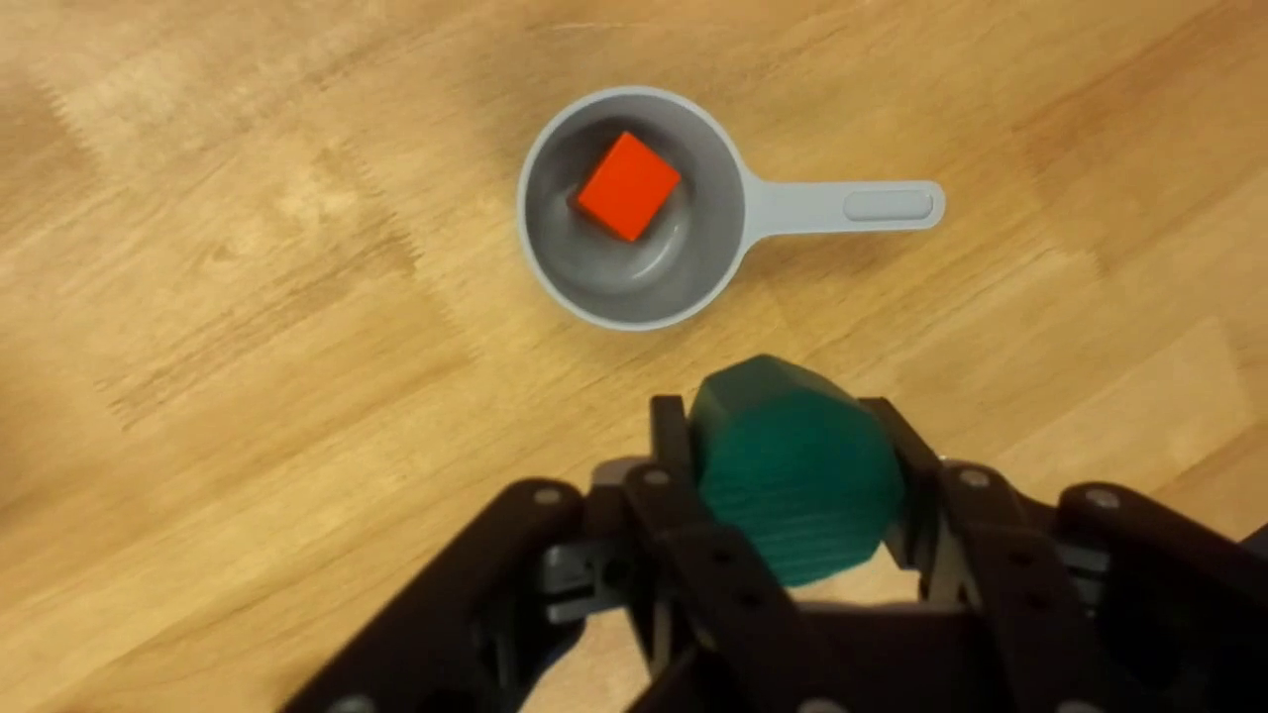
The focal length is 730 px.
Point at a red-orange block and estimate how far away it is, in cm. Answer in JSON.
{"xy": [627, 187], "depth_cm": 27.9}
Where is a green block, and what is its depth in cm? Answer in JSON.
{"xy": [797, 464], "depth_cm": 13.4}
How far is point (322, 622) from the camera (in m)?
0.322
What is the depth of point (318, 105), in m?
0.284
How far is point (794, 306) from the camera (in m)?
0.345
